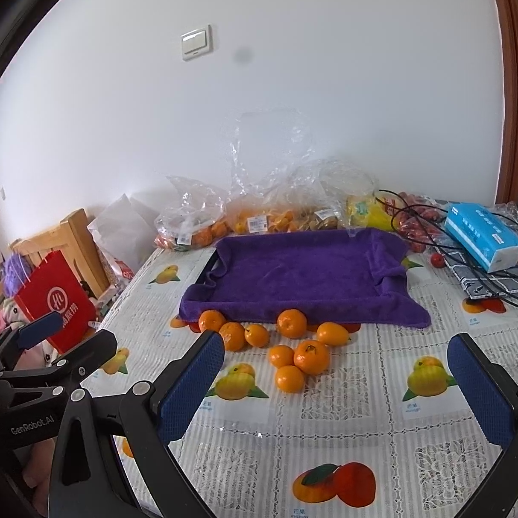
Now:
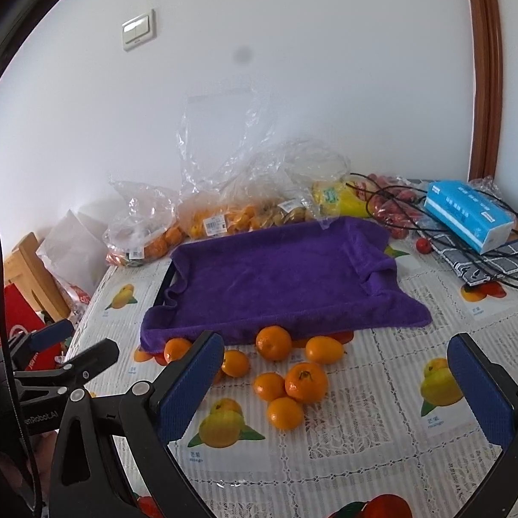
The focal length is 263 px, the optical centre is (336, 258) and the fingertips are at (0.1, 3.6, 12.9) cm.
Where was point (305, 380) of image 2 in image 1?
[310, 353]
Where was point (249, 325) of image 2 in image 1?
[274, 306]
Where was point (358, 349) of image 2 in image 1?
[362, 338]
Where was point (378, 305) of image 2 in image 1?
[383, 303]
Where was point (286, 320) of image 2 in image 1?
[305, 305]
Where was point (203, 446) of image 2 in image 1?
[215, 397]
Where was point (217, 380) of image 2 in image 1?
[239, 348]
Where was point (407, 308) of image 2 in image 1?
[408, 310]
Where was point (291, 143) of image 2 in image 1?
[325, 161]
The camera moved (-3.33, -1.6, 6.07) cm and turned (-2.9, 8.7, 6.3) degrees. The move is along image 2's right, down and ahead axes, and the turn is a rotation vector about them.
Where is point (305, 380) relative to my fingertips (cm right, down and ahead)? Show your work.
Same point in image 1: (310, 353)
Lens distortion: too large to triangulate
Depth ≈ 23.0 cm
Right of the camera ≈ -2.9 cm
Down from the camera ≈ 11.7 cm
Offset = (right, down, depth) - fingertips = (-2.9, 11.7, 23.0) - (0.1, 3.6, 12.9) = (-3.0, 8.1, 10.1) cm
Between the fingers? no
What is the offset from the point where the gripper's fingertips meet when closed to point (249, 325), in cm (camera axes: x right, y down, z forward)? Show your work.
Same point in image 1: (274, 306)
Lens distortion: too large to triangulate
Depth ≈ 28.9 cm
Right of the camera ≈ -10.1 cm
Down from the camera ≈ 7.8 cm
Offset = (right, down, depth) - fingertips = (-10.1, 7.8, 28.9) - (0.1, 3.6, 12.9) = (-10.2, 4.2, 16.0) cm
Between the fingers? no
